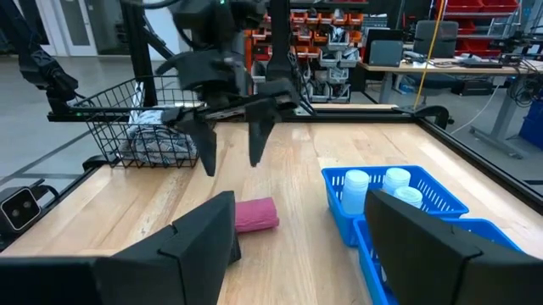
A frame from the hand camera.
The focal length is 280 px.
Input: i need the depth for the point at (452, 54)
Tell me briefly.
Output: Looks like 8.9 feet.
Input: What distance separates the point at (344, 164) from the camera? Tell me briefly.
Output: Around 1.8 feet.
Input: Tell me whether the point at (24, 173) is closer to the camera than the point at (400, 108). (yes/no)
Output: no
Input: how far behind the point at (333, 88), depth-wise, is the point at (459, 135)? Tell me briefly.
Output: Approximately 1.4 feet.
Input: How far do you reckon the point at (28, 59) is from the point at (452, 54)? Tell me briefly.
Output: ~10.7 feet
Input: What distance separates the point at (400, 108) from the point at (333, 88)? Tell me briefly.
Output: About 5.2 feet.
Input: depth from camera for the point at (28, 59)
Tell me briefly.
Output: 2.1 feet from the camera.
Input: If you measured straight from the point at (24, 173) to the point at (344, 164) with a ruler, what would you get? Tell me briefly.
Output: approx 8.6 feet
